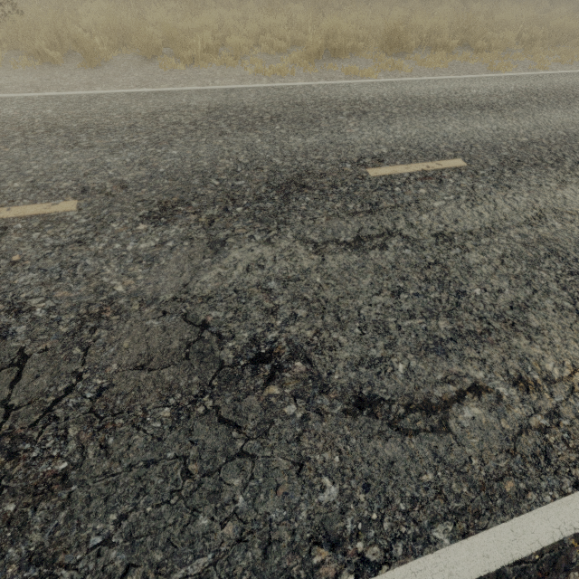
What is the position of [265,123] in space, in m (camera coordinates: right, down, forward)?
(-0.38, -2.65, 4.62)

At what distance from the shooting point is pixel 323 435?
196cm

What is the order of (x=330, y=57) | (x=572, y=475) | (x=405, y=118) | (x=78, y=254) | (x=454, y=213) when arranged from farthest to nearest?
(x=330, y=57), (x=405, y=118), (x=454, y=213), (x=78, y=254), (x=572, y=475)

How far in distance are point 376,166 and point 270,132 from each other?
171cm

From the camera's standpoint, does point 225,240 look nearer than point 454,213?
Yes

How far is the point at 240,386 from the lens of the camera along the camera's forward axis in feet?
6.91

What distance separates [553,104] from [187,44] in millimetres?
8009

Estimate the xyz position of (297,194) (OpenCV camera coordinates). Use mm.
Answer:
(92, -1144, 3471)

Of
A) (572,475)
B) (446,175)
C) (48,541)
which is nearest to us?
(48,541)

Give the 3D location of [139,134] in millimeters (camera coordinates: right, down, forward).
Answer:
(-2170, -2248, 4195)

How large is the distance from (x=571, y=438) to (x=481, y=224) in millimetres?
2205

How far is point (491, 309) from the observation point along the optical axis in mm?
2637

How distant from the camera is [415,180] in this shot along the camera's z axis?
378 cm

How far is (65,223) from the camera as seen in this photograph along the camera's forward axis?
9.70ft

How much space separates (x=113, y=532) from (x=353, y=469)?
4.68 feet

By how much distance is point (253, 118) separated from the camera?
15.5ft

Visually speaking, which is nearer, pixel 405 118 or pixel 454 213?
pixel 454 213

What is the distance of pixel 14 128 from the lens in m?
4.15

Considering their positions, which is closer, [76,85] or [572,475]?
[572,475]

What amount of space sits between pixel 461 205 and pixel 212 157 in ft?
10.6

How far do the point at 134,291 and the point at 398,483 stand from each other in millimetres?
2464

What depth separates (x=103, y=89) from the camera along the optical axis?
5711 mm

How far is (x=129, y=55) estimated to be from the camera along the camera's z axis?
23.2ft
